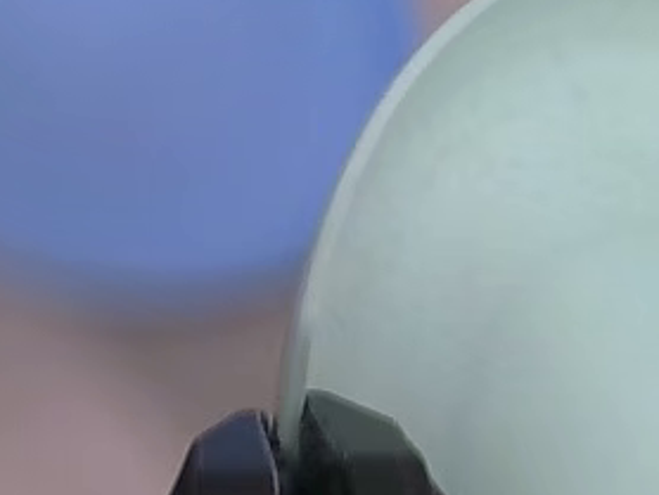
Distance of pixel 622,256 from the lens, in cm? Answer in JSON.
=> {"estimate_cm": 16.1}
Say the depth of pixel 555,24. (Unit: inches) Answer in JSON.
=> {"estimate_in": 6.2}
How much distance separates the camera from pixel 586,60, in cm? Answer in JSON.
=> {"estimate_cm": 16.2}
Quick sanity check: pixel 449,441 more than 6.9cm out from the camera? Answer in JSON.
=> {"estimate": true}
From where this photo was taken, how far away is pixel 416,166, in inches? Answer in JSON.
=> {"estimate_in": 5.5}
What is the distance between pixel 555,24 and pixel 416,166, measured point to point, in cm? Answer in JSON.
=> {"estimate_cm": 3.6}
